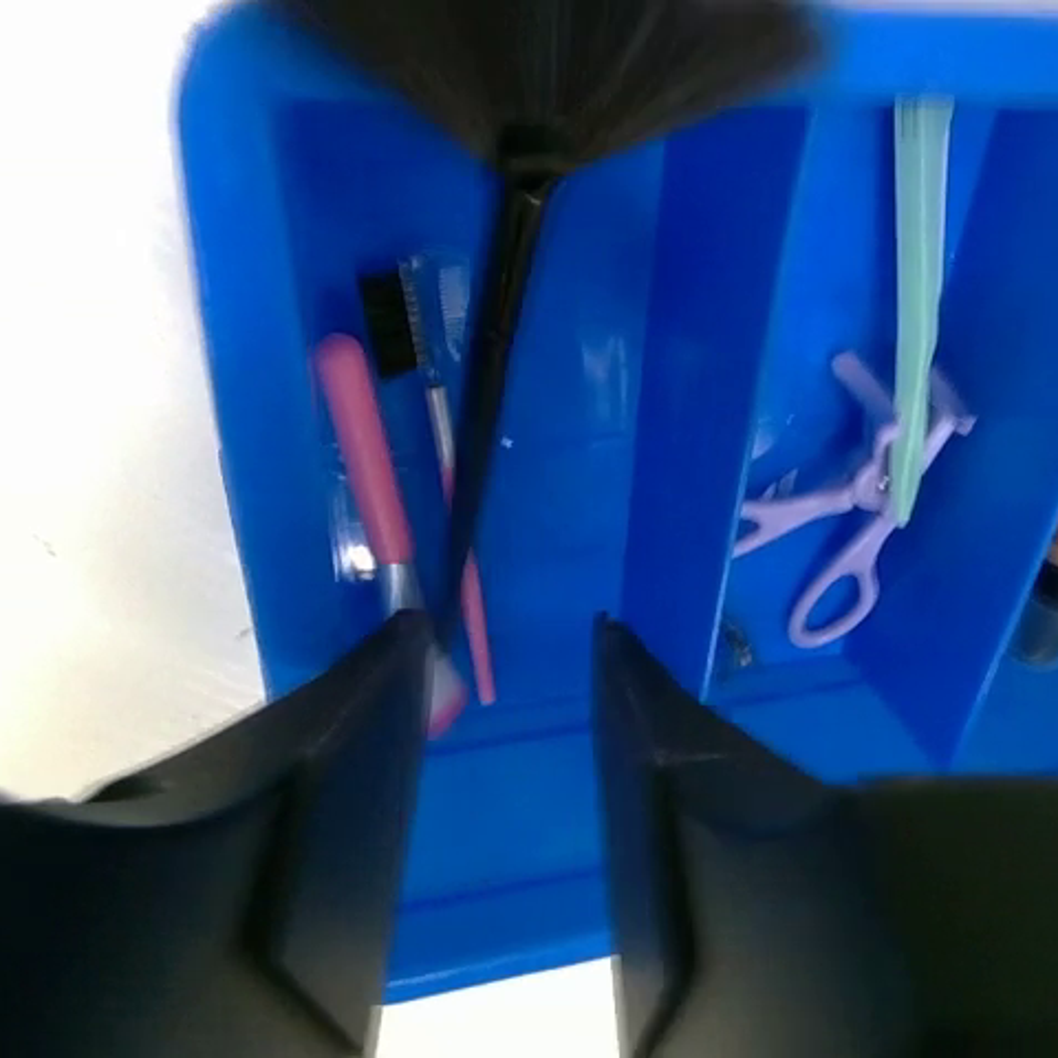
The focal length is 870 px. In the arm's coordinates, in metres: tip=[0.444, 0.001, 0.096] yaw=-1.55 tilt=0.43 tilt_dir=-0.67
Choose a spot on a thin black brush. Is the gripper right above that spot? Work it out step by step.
Thin black brush: at (547, 87)
Spot straight below the gripper: (431, 453)
Gap right in the image ≈ 0.005 m
Gap up in the image ≈ 0.085 m
Image right, in the arm's axes = (cos(yaw), sin(yaw)) = (cos(-1.55), sin(-1.55)) = (0.021, -1.000)
Image up, in the arm's axes = (-sin(yaw), cos(yaw)) = (1.000, 0.021)
Move = gap right * image right + gap up * image up = 0.005 * (0.021, -1.000) + 0.085 * (1.000, 0.021) = (0.085, -0.003) m
New position = tip + move = (0.444, 0.001) + (0.085, -0.003) = (0.529, -0.002) m
Length of the move = sqrt(0.085^2 + (-0.003)^2) = 0.085 m
Lined up (within 0.02 m)? 0.085 >= 0.02, so no
